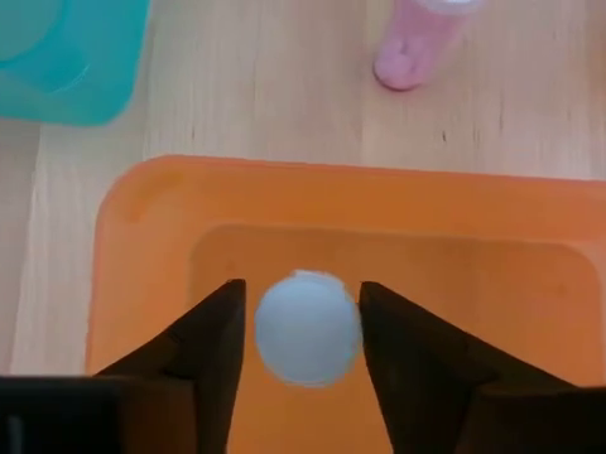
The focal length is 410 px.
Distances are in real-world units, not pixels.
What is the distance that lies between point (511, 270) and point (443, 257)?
28mm

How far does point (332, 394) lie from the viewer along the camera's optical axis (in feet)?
0.536

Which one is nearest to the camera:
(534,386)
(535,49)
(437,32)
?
(534,386)

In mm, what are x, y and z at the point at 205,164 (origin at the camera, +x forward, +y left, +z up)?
(111, 27, 17)

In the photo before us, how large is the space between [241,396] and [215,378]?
0.338 ft

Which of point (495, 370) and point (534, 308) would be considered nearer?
point (495, 370)

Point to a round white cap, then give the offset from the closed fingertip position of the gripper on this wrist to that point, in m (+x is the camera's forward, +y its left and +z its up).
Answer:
(304, 329), offset (-0.013, 0.000, -0.004)

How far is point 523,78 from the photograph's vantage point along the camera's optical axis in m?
0.184

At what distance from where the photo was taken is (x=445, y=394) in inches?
2.64

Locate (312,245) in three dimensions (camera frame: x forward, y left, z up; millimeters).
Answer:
(171, -3, -8)

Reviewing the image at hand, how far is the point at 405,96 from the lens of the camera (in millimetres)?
181

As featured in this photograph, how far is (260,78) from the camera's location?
0.179 metres

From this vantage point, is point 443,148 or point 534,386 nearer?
point 534,386

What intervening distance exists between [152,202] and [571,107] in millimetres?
177

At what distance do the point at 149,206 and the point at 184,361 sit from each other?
0.216ft

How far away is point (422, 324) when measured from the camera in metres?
0.080

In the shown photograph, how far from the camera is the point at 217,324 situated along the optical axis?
0.249 ft

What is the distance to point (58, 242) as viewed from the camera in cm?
16.6
